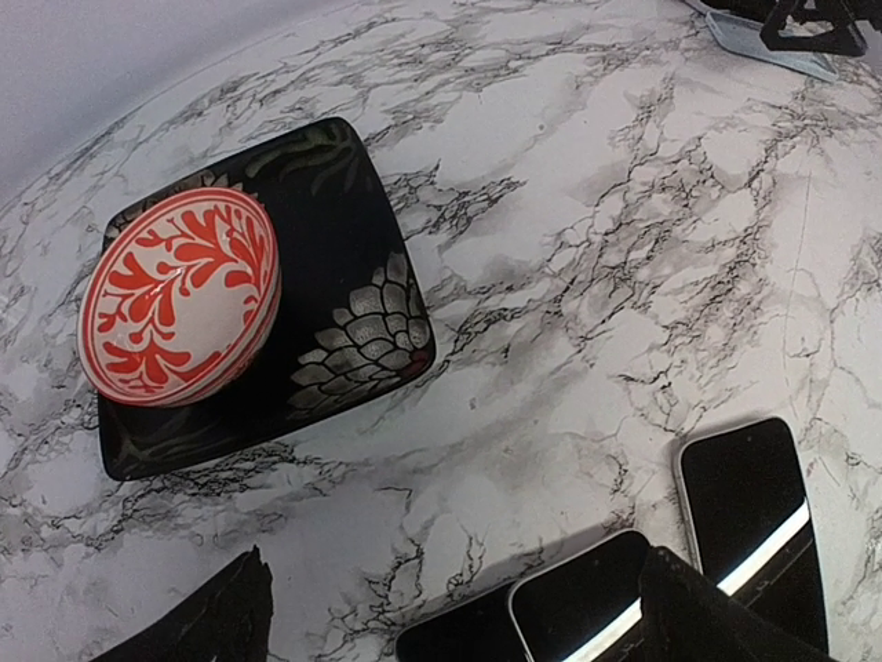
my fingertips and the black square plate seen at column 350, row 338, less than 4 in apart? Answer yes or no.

no

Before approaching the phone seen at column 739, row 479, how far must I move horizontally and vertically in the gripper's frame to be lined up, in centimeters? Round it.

14 cm to the right, 5 cm down

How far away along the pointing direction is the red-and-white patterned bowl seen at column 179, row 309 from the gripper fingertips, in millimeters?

~152 mm

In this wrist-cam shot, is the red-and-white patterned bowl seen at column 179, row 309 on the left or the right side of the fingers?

left

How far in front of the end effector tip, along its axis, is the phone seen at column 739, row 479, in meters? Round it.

~0.08 m

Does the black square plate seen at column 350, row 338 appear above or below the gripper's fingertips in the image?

above

